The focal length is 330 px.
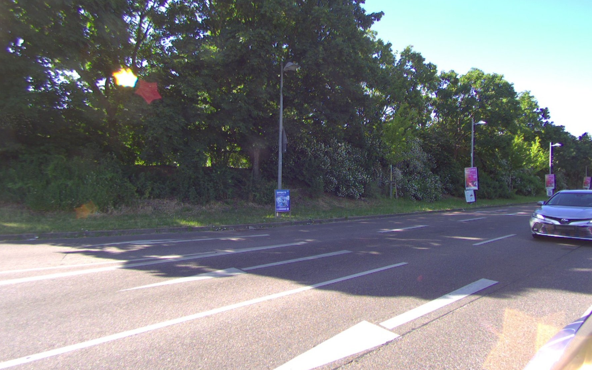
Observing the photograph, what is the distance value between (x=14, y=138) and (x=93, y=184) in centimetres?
707

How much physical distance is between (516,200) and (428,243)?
27.0 meters

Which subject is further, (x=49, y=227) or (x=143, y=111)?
(x=143, y=111)

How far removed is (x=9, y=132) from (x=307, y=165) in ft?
47.4

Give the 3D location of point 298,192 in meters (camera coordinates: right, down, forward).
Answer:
(0.13, 0.39, 18.54)

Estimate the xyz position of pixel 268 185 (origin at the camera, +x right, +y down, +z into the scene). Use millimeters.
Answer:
(-1386, 2, 16455)

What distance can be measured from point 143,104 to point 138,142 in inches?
252

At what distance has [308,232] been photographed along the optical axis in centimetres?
1057

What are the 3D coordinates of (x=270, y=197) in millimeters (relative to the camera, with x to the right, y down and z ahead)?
(-1232, 565, 15995)

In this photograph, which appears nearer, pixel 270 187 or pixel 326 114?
pixel 326 114

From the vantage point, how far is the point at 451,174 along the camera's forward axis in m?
29.6

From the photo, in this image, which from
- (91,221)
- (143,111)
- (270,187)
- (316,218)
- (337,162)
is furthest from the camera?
(337,162)

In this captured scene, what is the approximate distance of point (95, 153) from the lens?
13.9 metres

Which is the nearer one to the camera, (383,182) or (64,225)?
(64,225)

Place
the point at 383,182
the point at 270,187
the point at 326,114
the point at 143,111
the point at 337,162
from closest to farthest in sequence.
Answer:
the point at 143,111 → the point at 326,114 → the point at 270,187 → the point at 337,162 → the point at 383,182

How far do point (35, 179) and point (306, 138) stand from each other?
15393 millimetres

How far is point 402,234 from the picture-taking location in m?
10.5

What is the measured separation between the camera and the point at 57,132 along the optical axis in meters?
13.9

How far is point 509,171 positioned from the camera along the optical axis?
4145cm

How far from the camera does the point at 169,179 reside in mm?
15202

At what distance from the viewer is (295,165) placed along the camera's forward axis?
19.6m

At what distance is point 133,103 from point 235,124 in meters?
3.88

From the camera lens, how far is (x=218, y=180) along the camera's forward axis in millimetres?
14984
